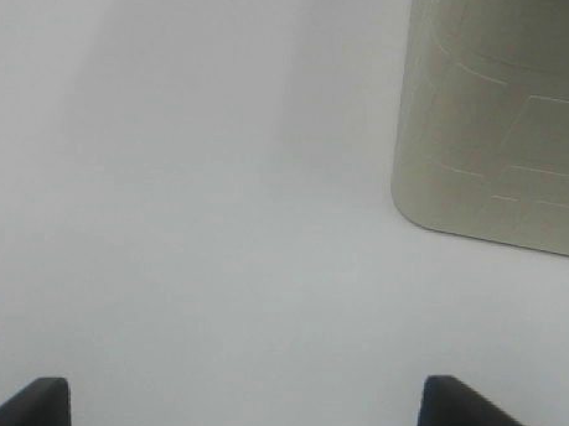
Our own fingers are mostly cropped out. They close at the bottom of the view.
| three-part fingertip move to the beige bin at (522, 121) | right by 0.133 m, up by 0.029 m and forward by 0.190 m |
